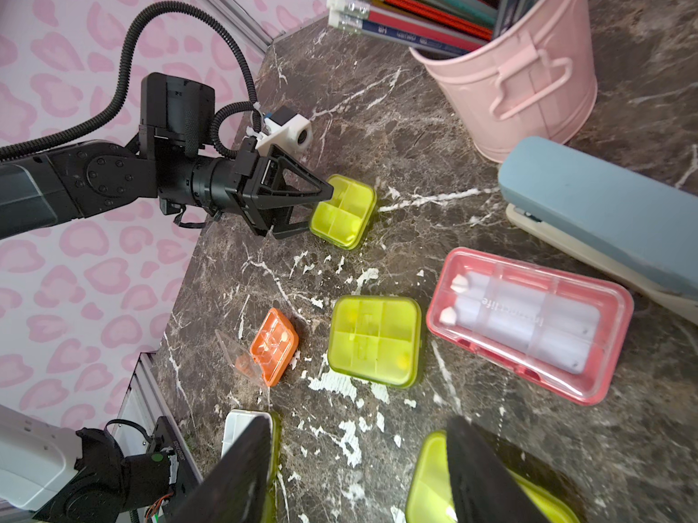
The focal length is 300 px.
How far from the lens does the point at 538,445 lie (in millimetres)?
192

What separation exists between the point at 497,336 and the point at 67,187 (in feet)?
1.22

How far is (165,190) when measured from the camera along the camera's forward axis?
341 millimetres

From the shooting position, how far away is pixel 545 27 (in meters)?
0.15

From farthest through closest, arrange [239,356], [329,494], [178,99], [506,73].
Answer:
[239,356]
[178,99]
[329,494]
[506,73]

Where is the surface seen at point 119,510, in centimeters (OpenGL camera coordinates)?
(-29.1, -29.6, -39.3)

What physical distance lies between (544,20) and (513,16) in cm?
2.1

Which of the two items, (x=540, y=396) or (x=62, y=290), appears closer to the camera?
(x=540, y=396)

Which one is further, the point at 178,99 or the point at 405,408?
the point at 178,99

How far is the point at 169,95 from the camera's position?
314 mm

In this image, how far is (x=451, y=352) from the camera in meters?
0.24

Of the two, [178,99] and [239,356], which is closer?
[178,99]

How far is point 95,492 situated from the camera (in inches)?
14.53

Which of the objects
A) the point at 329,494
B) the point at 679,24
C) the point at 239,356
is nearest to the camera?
the point at 679,24

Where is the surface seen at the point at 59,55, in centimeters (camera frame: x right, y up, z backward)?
(-49.0, 32.6, -52.2)

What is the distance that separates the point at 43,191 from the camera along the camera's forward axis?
0.862 feet

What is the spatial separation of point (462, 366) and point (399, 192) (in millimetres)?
172

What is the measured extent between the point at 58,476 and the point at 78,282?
380 millimetres

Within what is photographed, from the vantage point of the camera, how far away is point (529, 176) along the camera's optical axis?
0.17m

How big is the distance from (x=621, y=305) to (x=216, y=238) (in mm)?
598

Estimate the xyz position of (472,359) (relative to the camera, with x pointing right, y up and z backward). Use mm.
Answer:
(95, -70, -231)

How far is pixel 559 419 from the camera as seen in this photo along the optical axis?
0.616 ft

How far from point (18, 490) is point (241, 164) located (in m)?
0.39
